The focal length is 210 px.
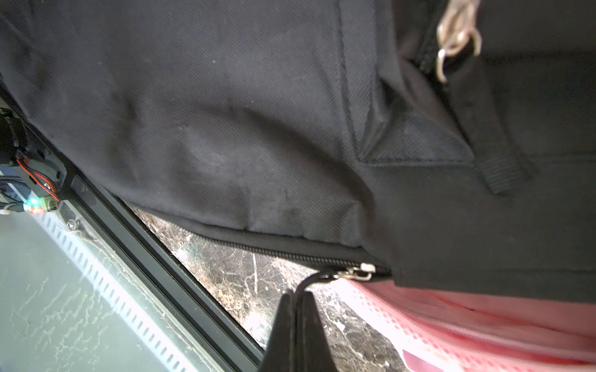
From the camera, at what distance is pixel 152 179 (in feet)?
0.335

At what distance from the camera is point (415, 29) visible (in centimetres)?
7.1

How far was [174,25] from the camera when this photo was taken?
0.332 feet

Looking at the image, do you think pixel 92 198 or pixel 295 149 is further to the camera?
pixel 92 198

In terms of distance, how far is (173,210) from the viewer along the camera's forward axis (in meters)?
0.103

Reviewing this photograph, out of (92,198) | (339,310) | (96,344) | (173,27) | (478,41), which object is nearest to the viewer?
(478,41)

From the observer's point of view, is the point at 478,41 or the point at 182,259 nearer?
the point at 478,41

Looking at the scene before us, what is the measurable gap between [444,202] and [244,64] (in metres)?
0.100

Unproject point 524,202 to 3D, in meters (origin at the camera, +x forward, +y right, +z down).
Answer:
(0.076, 0.083, 0.006)

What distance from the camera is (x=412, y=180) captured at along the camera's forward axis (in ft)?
0.276

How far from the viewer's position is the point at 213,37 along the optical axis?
0.097 meters

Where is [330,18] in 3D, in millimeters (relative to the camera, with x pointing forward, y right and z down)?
(81, 13, -60)

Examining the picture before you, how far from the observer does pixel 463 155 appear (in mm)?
78

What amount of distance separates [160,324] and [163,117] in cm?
27.6

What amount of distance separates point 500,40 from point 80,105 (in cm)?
18.3

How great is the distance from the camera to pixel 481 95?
0.071 meters

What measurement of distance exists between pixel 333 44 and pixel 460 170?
66 mm
